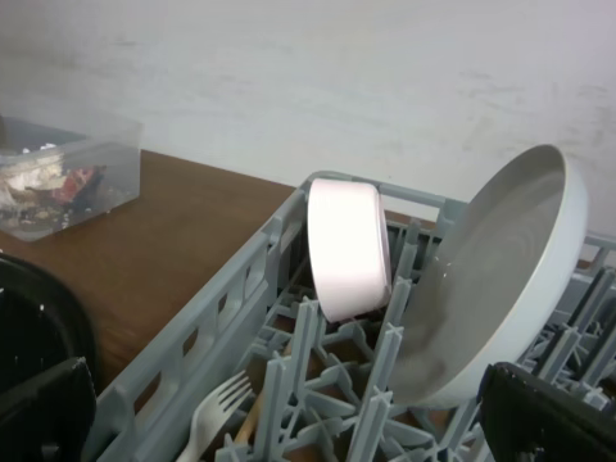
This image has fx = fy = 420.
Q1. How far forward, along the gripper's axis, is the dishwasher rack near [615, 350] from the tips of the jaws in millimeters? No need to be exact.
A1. 176

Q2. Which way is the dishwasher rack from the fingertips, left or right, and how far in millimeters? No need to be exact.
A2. right by 247

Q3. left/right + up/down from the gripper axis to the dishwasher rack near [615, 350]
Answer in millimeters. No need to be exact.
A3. right by 247, then down by 142

